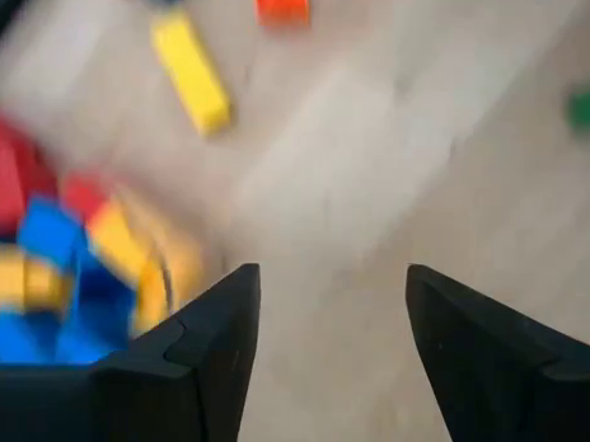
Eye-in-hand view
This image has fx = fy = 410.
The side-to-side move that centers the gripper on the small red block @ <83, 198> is 135 mm to the left.
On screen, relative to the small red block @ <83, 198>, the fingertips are lower.
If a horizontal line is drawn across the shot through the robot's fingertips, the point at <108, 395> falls below it.
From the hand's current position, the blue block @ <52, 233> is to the left.
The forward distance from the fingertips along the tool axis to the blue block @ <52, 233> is 131 mm.
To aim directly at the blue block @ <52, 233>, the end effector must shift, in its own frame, down.
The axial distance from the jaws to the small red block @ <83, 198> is 134 mm.
